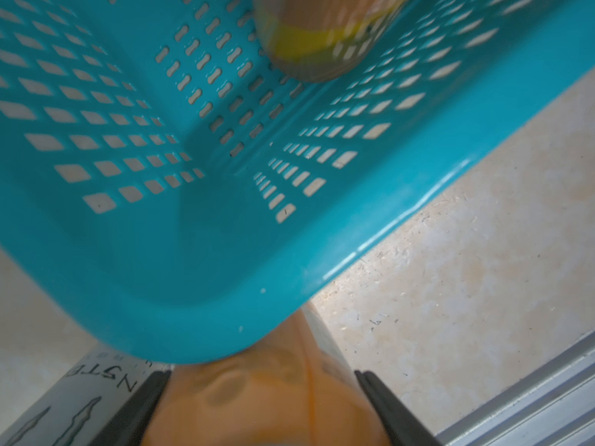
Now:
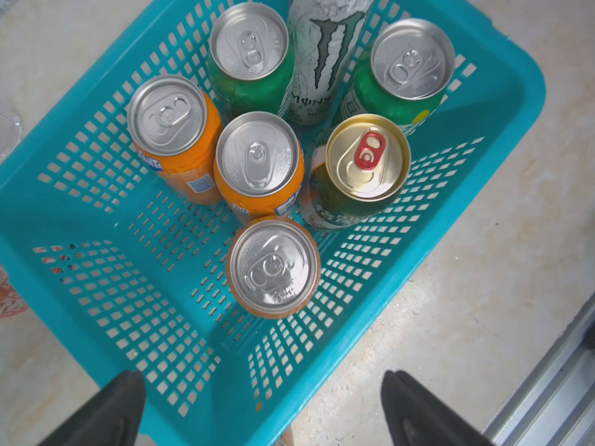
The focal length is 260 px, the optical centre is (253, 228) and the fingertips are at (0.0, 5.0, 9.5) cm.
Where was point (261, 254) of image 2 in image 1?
out of view
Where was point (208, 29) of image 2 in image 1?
out of view
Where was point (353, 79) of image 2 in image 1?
out of view
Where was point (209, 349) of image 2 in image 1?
[184, 153]
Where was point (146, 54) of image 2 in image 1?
out of view
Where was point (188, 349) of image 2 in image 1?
[140, 130]
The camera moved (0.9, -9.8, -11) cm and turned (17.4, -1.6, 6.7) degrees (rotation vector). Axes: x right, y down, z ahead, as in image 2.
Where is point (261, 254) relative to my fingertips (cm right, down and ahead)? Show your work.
In image 1: out of view, so can't triangulate
Estimated depth: about 16.1 cm
Right of the camera = (x - centre x) * depth / focal length = (261 - 253) * 16.1 / 260 = 0.5 cm
Down from the camera = (y - centre y) * depth / focal length = (254 - 228) * 16.1 / 260 = 1.6 cm
Offset = (right, down, depth) - fingertips = (0.5, 1.6, 16.1) - (0.0, 5.0, 9.5) = (0.5, -3.4, 6.6) cm
Would closing now pinch that exact spot? no
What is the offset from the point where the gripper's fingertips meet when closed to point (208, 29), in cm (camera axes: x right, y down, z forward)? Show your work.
In image 1: out of view, so can't triangulate
Estimated depth: about 22.8 cm
Right of the camera: about -4.0 cm
Down from the camera: about -16.5 cm
Offset = (right, down, depth) - fingertips = (-4.0, -16.5, 22.8) - (0.0, 5.0, 9.5) = (-4.0, -21.5, 13.3) cm
Would closing now pinch that exact spot? no
